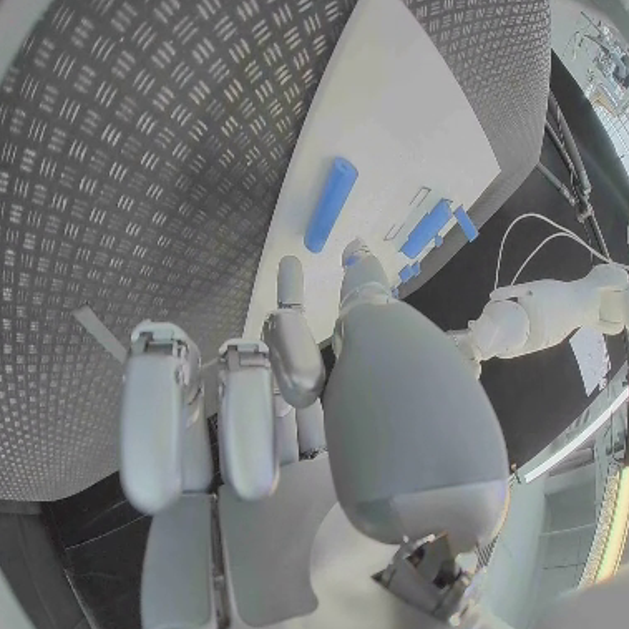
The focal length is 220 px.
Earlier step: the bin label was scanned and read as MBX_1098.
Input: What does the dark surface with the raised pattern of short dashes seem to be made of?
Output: It looks like textured tread-plate material, either metal or patterned rubber.
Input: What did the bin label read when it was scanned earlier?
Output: MBX_1098
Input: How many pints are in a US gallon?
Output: There are 8 pints in a US gallon.
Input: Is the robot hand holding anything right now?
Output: No, the hand doesn't appear to be holding anything, though its fingertips are close to the white surface.
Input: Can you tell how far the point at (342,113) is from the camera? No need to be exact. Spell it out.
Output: nine centimetres
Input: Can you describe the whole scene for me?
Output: A grey and white robot hand reaches toward a white surface with a blue cylinder and several smaller blue pieces on it. A dark, patterned surface surrounds the white one, and a second white robotic arm is visible on the right. Part of a bright room shows at the right edge.
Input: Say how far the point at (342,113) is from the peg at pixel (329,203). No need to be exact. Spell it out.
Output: four centimetres
